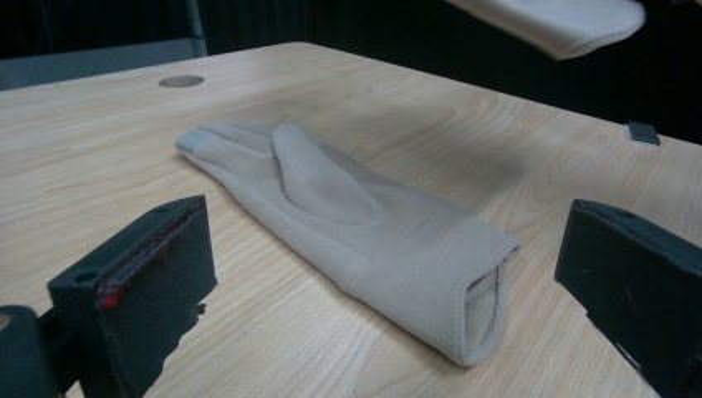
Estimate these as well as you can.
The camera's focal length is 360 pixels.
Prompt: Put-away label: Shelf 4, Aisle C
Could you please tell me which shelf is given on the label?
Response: The label gives shelf 4.

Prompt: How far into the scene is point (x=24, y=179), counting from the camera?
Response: Estimated at 236 mm.

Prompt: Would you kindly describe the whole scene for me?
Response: A beige glove with a pale blue fingertip lies on a light wood-grain surface, with its open cuff towards the camera. Two dark gripper jaws reach in from the left and right, and part of another beige item shows at the top right. The background is mostly dark.

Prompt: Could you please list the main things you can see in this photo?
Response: A glove, a wood-grain table, dark gripper jaws

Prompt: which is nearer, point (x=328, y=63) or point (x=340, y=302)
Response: I'd say point (x=340, y=302).

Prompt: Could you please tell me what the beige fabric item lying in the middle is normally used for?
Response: Covering and protecting a hand

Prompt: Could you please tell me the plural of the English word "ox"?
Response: Oxen

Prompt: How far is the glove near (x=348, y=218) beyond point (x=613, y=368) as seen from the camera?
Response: 69 mm behind.

